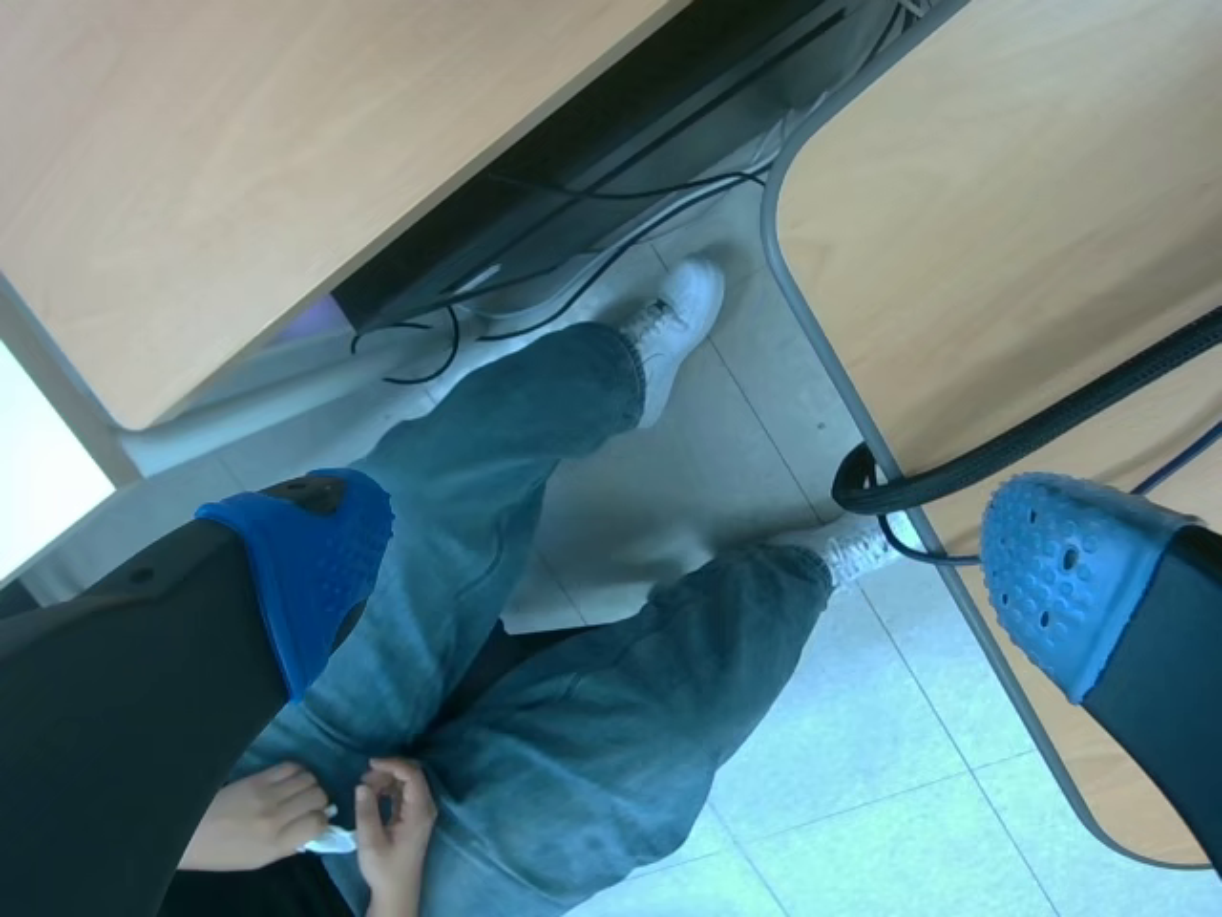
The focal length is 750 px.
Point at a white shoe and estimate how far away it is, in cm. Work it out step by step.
Pixel: (669, 329)
Opposite edges: (632, 318), (690, 352)
Size in pixels = √((690 - 632)² + (352 - 318)²) = 67 px
Actual size ≈ 9.6 cm
Distance = focal length · actual size / size in pixels = 750 · 9.6 / 67 = 107.5 cm
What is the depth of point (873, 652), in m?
1.218
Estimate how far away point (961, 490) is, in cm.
36.9
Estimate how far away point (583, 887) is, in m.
0.758
